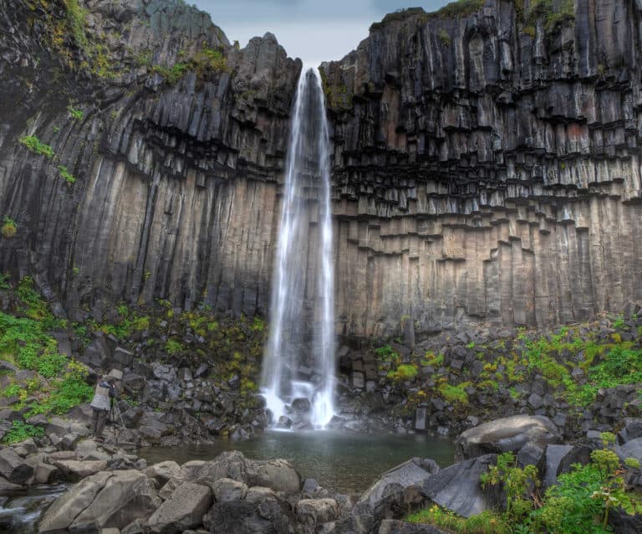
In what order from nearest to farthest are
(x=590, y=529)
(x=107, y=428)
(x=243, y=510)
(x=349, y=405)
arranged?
(x=590, y=529), (x=243, y=510), (x=107, y=428), (x=349, y=405)

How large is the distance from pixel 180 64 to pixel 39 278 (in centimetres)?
1342

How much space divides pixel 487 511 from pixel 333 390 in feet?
56.1

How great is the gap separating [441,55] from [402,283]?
13.1 meters

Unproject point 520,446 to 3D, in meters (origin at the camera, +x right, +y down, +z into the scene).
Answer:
(3.18, 2.86, 7.13)

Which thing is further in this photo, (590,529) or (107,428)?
(107,428)

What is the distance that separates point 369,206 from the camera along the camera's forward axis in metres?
27.0

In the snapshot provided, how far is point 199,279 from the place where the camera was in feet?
78.4

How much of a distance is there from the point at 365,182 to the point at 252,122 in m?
7.31

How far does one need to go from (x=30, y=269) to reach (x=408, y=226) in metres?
19.5

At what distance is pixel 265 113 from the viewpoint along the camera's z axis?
25562 millimetres

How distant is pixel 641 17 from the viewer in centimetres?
2242

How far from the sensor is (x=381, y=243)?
2758 centimetres

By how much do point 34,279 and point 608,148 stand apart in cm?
2728

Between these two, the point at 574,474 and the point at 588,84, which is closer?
the point at 574,474

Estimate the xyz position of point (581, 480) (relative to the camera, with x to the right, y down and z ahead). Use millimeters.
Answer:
(2958, 2416, 5074)

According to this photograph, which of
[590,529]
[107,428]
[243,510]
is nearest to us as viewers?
[590,529]

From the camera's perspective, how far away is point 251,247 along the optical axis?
83.2 feet

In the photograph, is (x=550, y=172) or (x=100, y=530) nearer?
(x=100, y=530)

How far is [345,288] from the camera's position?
2689 centimetres

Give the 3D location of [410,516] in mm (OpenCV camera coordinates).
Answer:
(1241, 3434, 6168)

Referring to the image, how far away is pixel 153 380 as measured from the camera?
17.1 meters

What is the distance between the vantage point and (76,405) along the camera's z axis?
12828 mm
